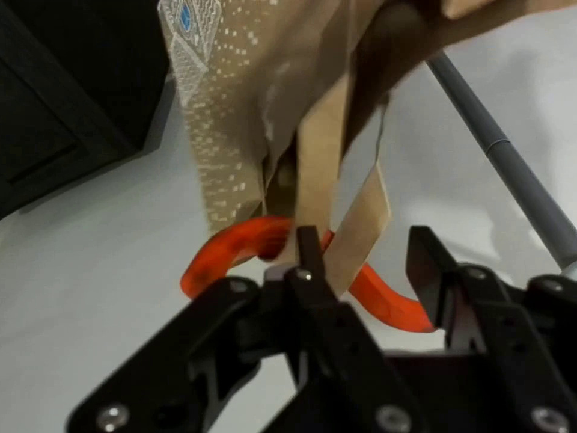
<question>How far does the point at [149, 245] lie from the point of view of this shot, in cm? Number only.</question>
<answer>94.3</answer>
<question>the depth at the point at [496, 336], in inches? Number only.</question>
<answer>3.7</answer>
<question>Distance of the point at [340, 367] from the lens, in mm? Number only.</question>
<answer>83</answer>
